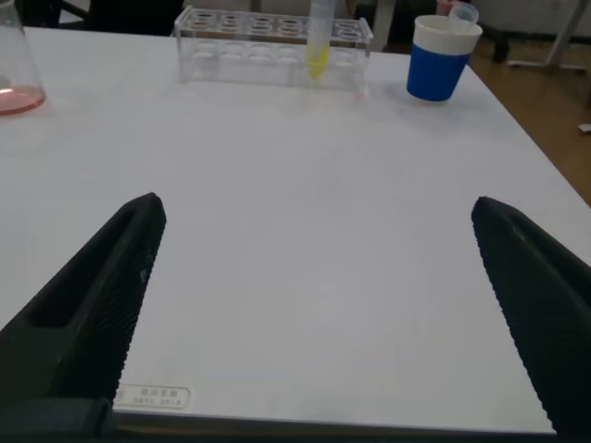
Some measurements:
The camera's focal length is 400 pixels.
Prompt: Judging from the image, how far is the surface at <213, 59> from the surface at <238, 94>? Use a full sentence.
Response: Taking depth into account, the surface at <213, 59> and the surface at <238, 94> are 5.7 cm apart.

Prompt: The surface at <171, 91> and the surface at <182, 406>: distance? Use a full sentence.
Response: From the surface at <171, 91> to the surface at <182, 406> it is 39.5 cm.

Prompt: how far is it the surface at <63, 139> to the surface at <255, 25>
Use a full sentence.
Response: The distance separating the surface at <63, 139> and the surface at <255, 25> is roughly 27.8 cm.

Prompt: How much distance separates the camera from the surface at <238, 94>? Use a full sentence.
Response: The surface at <238, 94> lies at roughly 50.3 cm from the camera.

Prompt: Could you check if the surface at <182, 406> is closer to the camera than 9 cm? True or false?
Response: False

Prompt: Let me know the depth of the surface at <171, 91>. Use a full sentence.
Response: The range from the camera to the surface at <171, 91> is 49.6 cm.

